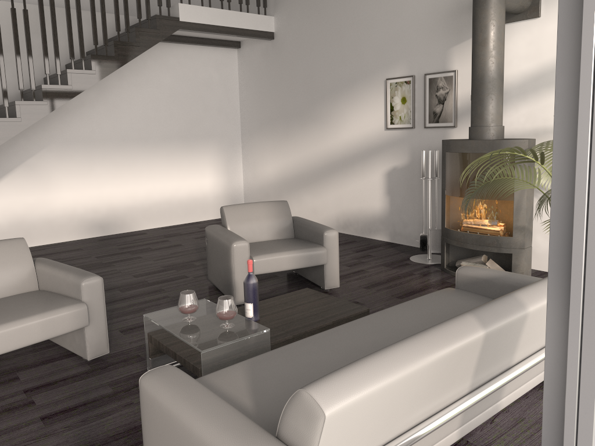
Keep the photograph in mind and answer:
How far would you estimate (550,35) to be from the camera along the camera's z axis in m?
4.50

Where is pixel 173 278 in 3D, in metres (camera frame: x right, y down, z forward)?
(-1.19, 0.72, 4.92)

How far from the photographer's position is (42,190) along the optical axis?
21.6 feet

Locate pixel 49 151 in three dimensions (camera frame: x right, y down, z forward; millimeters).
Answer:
(-3184, -664, 6601)

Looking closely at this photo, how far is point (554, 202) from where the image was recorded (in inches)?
54.9

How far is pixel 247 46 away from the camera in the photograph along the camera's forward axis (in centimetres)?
801

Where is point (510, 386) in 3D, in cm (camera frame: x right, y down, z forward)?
(87, 75, 211)

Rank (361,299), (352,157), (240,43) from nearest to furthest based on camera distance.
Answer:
(361,299), (352,157), (240,43)

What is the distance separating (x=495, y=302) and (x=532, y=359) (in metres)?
0.39

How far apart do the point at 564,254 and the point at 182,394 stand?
1.21 meters

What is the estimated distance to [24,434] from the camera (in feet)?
7.90

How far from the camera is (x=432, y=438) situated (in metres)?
1.79

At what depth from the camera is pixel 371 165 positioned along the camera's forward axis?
248 inches

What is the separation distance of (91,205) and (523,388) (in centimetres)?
613

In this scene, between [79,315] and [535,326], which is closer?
[535,326]

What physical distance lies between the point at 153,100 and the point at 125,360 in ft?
16.5

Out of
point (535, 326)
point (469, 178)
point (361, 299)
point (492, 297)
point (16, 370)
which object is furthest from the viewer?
point (469, 178)

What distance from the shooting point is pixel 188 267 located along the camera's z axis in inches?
209

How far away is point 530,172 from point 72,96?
4.79 metres

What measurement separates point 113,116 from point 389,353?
6449 millimetres

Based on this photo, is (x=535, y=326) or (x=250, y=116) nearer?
(x=535, y=326)

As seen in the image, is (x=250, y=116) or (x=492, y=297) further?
(x=250, y=116)

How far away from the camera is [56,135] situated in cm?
663
